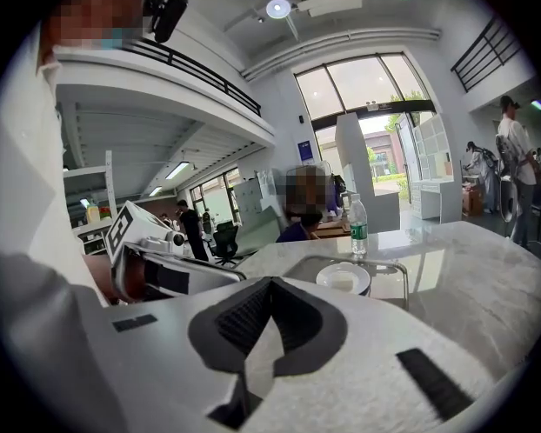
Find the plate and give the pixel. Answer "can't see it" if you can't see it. (343, 276)
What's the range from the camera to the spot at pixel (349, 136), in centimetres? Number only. 141
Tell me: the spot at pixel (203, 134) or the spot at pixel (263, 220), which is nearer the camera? spot at pixel (203, 134)
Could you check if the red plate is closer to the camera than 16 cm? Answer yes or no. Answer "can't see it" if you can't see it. can't see it
